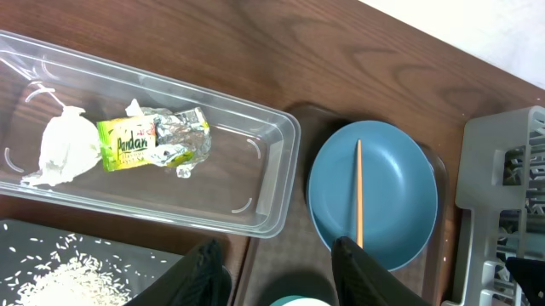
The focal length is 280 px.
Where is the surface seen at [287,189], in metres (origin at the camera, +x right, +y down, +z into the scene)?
(0.013, 0.037, 0.283)

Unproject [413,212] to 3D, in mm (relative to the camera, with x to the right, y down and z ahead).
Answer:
(204, 86, 405)

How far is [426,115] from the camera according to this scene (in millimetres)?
476

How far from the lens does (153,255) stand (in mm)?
325

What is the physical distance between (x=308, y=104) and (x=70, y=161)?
305 mm

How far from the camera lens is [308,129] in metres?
0.406

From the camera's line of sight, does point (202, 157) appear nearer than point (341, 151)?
Yes

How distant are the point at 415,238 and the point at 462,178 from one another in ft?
0.520

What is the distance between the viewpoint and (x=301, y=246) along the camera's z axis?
0.378m

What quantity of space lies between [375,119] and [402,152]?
0.068 meters

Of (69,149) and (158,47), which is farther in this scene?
(158,47)

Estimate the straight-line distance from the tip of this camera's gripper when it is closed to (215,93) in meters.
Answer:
0.212

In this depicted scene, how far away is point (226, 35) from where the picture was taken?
39.5 centimetres

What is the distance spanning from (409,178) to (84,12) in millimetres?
499

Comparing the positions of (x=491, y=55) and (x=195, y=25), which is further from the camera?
(x=491, y=55)

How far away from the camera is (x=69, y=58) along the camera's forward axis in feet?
0.821

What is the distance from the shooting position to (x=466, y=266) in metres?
0.410

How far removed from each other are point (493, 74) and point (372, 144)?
339 mm

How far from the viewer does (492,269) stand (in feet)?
1.262

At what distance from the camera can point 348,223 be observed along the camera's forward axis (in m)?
0.400

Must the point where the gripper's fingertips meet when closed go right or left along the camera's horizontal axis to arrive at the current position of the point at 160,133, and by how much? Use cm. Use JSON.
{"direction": "left", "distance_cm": 12.2}

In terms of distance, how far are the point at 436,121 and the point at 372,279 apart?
499 mm

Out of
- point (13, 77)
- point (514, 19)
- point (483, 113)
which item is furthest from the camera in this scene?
point (483, 113)

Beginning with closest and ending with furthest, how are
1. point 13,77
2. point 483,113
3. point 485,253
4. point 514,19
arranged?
point 13,77
point 485,253
point 514,19
point 483,113

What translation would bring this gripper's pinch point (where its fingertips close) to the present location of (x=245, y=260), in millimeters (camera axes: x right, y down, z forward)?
(-36, 104, 259)

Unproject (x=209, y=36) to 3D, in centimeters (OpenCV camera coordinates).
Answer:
(-9.1, -16.5, 38.7)

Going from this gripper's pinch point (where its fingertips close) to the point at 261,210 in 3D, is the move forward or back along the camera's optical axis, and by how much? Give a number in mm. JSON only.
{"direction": "forward", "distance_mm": 240}
